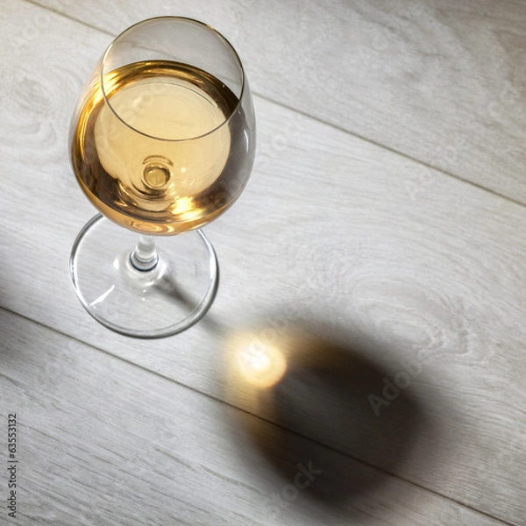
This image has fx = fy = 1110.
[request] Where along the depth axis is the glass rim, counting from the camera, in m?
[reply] about 0.460 m
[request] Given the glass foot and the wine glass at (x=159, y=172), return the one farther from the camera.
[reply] the glass foot
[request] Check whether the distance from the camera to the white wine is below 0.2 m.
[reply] no
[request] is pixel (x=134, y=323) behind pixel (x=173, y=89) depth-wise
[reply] yes
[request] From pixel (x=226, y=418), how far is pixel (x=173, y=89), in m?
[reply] about 0.173 m
